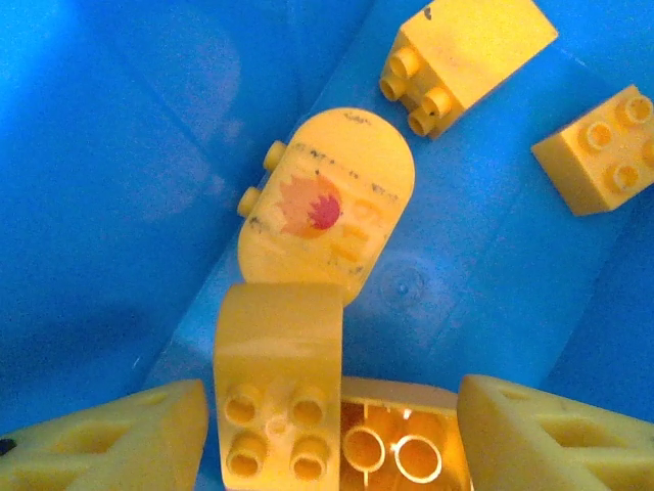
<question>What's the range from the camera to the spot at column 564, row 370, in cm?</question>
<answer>14.5 centimetres.</answer>
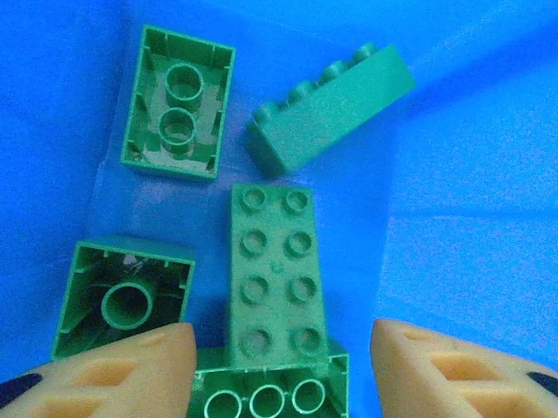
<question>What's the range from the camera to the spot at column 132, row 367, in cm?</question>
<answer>6.9 centimetres.</answer>
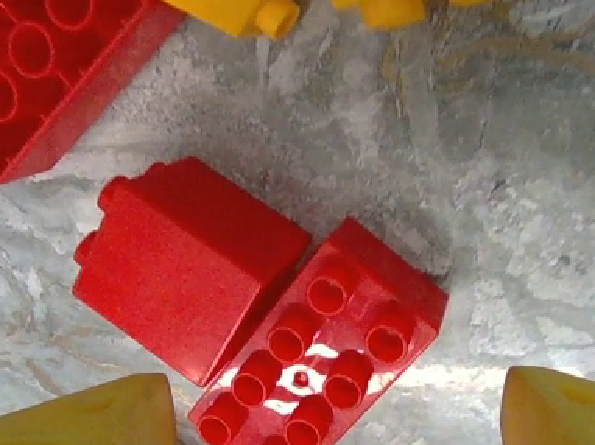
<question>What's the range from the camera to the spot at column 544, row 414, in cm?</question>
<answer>7.7 centimetres.</answer>
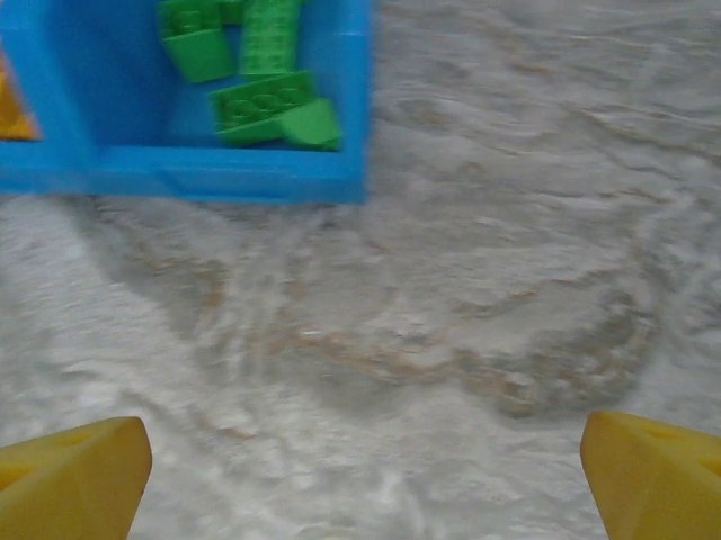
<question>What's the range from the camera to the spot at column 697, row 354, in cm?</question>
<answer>24.2 centimetres.</answer>
